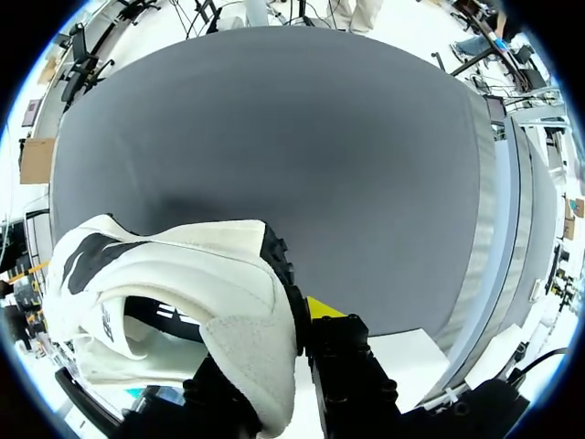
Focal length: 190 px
Query: How far away does the surface at (444, 133) sit from the point where this was shot (inches)?
Result: 11.2 inches
Query: How far is it from the surface at (132, 203) over to the surface at (135, 210) (inches)?
Result: 0.8 inches
Query: Distance of the surface at (345, 233) from camera < 20 inches?
Result: yep
Query: Is the camera more than 20 inches away from the surface at (135, 210)?
Result: nope
Query: Camera distance of the surface at (196, 216) (inches)?
Result: 12.3 inches
